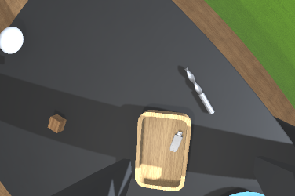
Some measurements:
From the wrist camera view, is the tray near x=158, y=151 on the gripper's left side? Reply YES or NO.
YES
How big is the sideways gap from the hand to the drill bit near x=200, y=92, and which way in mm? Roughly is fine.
26 mm to the right
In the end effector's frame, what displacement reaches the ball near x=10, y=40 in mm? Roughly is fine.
335 mm to the left, 141 mm up and 186 mm forward
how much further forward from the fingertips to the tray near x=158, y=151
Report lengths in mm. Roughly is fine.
~222 mm
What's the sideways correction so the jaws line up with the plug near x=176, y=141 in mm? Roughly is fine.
14 mm to the left
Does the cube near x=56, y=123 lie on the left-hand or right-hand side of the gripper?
left
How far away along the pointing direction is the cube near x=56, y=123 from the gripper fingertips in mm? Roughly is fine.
~208 mm
